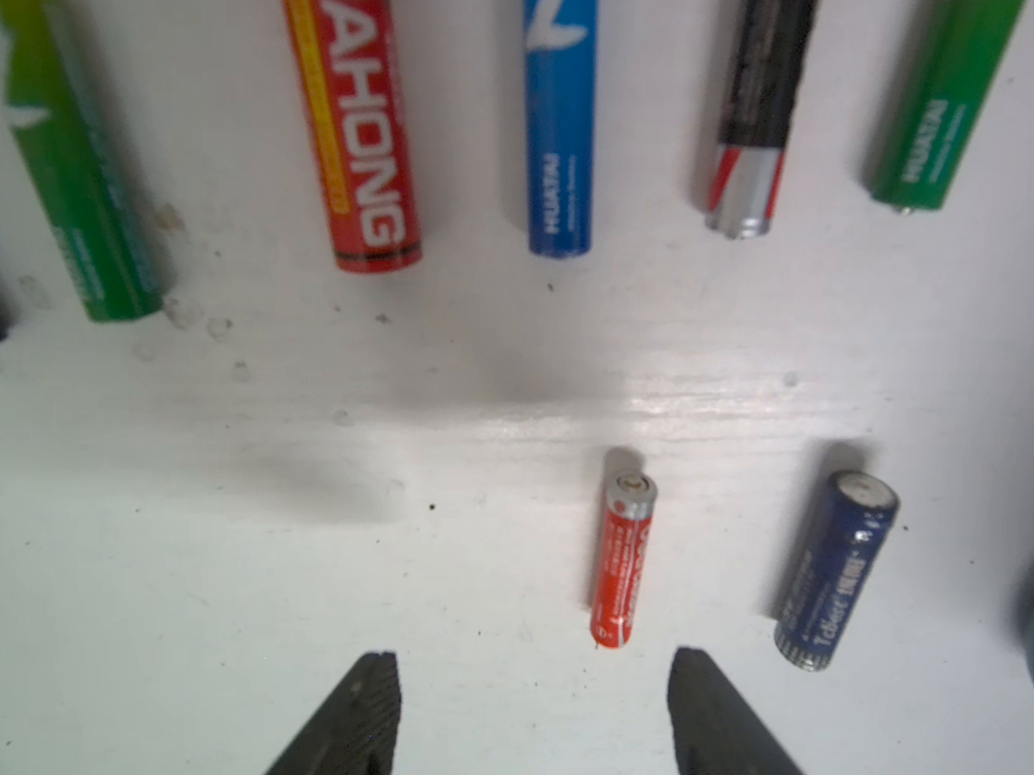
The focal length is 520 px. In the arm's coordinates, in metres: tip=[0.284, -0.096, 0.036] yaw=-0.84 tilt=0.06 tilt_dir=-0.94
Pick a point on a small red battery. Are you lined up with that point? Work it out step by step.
Small red battery: pixel (624, 559)
Where the gripper would land: (534, 554)
Gap right in the image ≈ 0.019 m
Gap up in the image ≈ 0.006 m
Image right, in the arm's axes = (cos(yaw), sin(yaw)) = (cos(-0.84), sin(-0.84)) = (0.667, -0.745)
Image up, in the arm's axes = (-sin(yaw), cos(yaw)) = (0.745, 0.667)
Move = gap right · image right + gap up · image up = 0.019 · (0.667, -0.745) + 0.006 · (0.745, 0.667) = (0.017, -0.010) m
Target = tip + move = (0.284, -0.096) + (0.017, -0.010) = (0.301, -0.106) m
Distance to move = √(0.017² + (-0.010)²) = 0.01972 m
Lined up (within 0.02 m)? 0.01972 < 0.02, so yes
